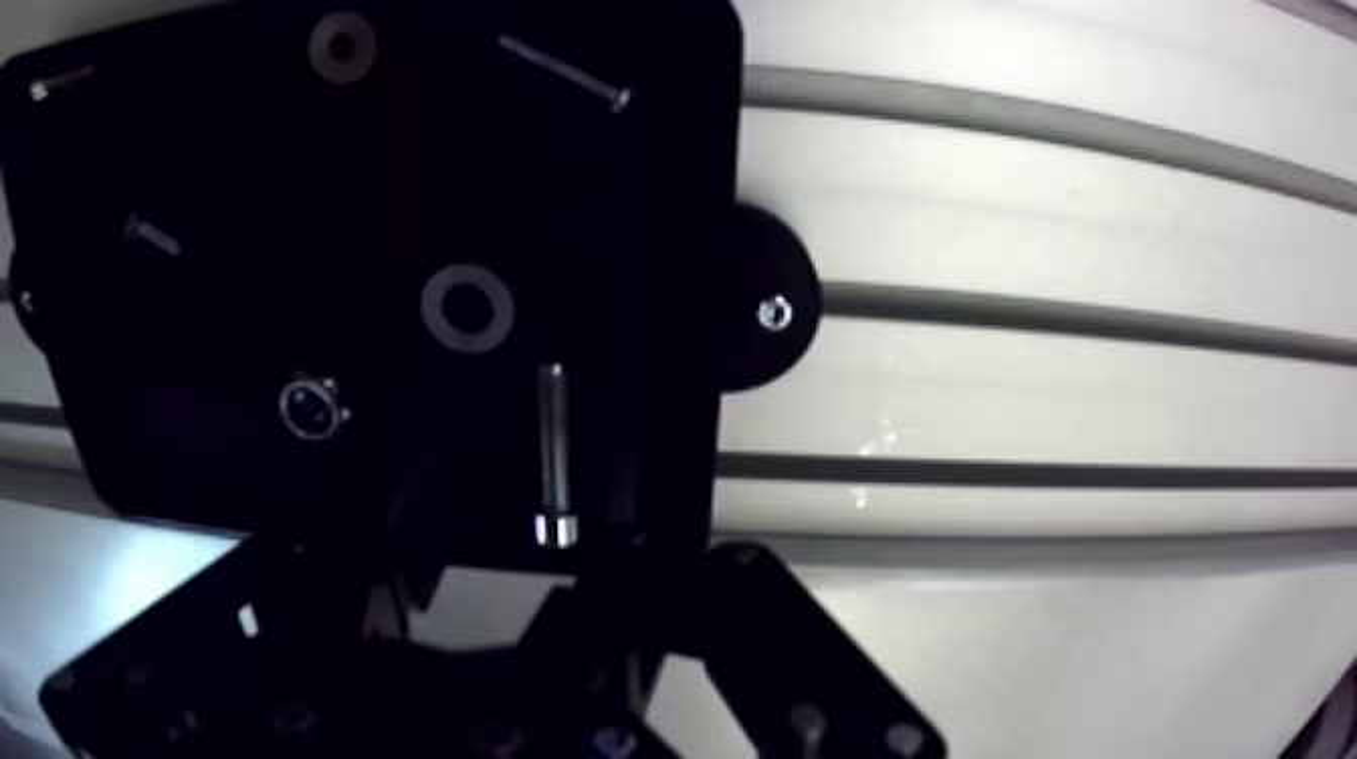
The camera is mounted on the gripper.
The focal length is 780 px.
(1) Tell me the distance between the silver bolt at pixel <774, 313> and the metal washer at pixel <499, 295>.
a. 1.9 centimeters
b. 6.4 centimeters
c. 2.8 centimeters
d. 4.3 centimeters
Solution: b.
